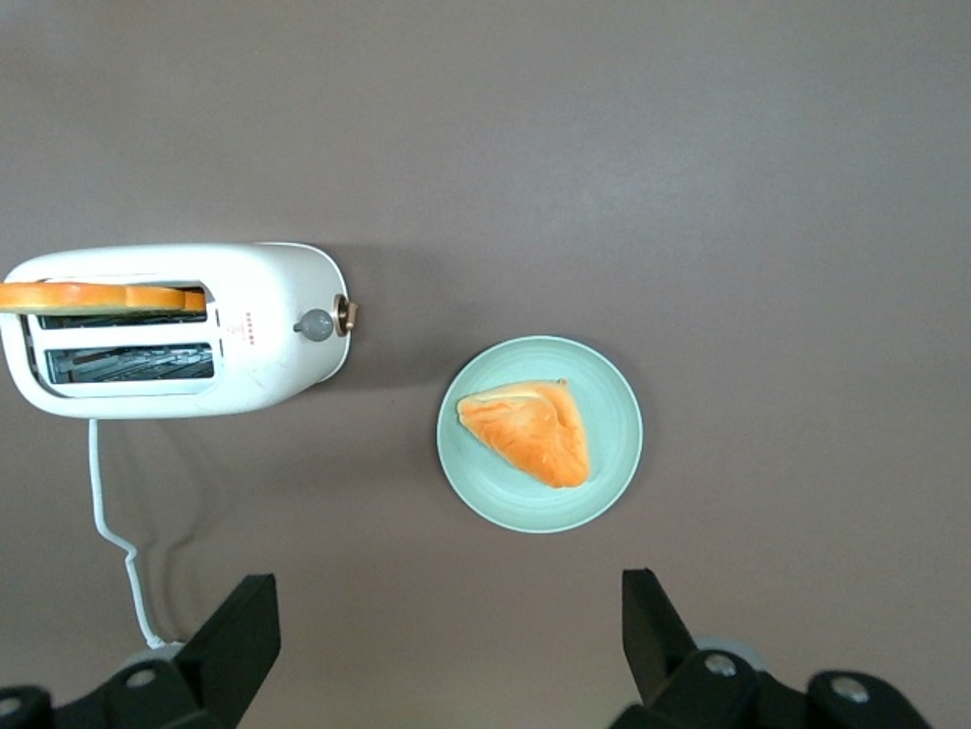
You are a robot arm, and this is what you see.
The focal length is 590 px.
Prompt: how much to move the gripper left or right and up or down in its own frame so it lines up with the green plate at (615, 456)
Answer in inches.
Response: Right by 5.1 inches; down by 3.6 inches

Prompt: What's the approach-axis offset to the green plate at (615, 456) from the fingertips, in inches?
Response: 16.5 inches

